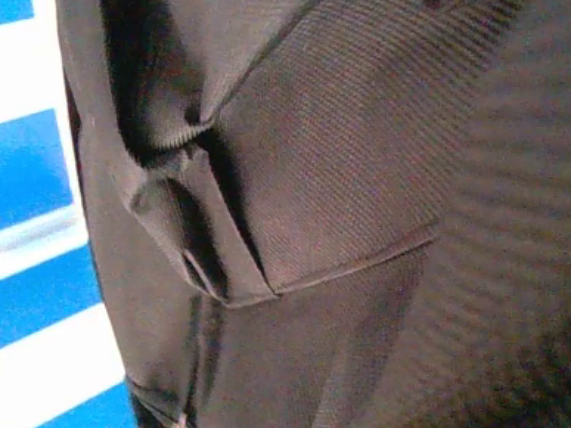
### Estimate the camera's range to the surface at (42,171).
about 75.0 centimeters

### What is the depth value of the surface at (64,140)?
about 71.6 centimeters

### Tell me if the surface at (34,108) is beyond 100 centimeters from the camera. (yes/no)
no

